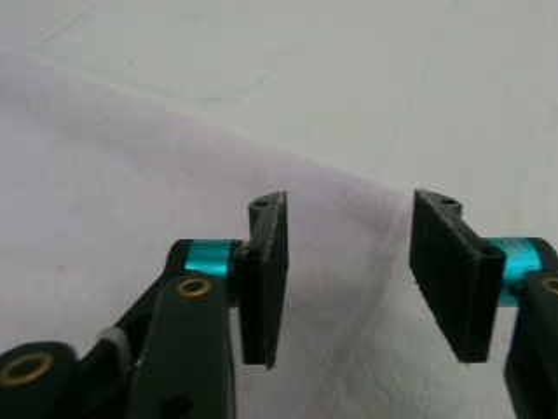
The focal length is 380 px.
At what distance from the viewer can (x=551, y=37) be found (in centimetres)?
18.8

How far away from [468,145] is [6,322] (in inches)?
7.30

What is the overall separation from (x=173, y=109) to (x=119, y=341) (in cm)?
13.9

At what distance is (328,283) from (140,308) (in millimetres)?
71

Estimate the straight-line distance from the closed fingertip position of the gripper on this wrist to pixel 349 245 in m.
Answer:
0.03

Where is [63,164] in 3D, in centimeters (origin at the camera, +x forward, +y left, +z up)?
(17.3, 9.3, 1.9)

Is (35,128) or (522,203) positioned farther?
(35,128)

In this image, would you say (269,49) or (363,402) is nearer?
(363,402)

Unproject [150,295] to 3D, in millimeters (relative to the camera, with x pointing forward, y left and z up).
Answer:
(76, 25, -17)

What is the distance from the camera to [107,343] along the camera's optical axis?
0.07 m

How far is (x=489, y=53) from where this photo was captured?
0.609 feet

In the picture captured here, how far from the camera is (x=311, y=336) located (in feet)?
0.40

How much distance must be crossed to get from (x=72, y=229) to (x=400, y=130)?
0.460 feet

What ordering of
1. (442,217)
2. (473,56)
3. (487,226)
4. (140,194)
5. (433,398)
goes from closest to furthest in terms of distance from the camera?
(442,217)
(433,398)
(487,226)
(140,194)
(473,56)

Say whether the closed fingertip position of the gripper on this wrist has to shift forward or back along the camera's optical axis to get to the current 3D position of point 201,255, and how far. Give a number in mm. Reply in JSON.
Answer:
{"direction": "back", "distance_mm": 30}

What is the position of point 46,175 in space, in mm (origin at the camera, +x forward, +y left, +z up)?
(170, 99, 15)

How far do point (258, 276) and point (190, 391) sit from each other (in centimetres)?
2.7

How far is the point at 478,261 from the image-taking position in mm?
67

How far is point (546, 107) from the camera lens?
0.16 metres

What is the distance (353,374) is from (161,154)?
11.9 centimetres

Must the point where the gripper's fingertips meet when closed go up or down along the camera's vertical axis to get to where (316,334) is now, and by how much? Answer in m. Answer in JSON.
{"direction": "down", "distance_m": 0.034}

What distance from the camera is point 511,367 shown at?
0.225ft

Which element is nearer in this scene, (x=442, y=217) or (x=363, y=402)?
(x=442, y=217)

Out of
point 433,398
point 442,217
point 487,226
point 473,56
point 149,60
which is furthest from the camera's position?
point 149,60

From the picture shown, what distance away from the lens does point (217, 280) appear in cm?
7.2

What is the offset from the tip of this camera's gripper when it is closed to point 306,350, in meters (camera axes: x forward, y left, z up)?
(0.007, 0.010, -0.038)

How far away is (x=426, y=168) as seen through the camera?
151 mm
